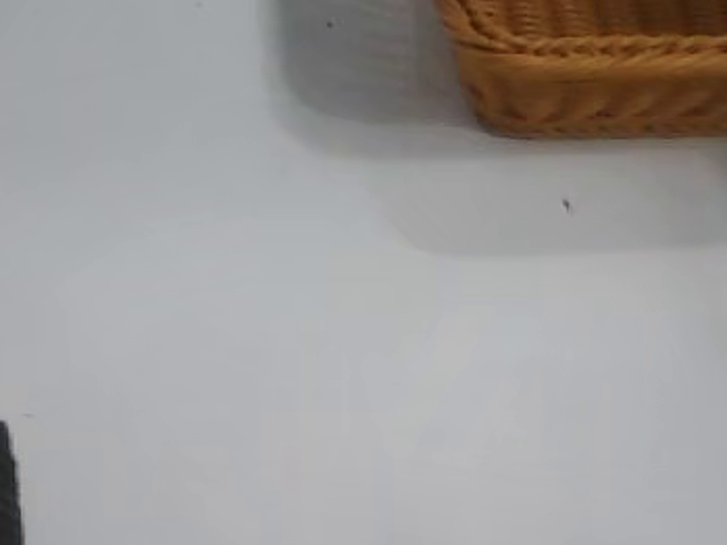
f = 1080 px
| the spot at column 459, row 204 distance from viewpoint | 16.5 inches |
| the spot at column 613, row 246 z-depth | 16.3 inches |
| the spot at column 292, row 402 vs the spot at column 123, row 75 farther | The spot at column 123, row 75 |
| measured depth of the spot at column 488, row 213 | 16.5 inches |
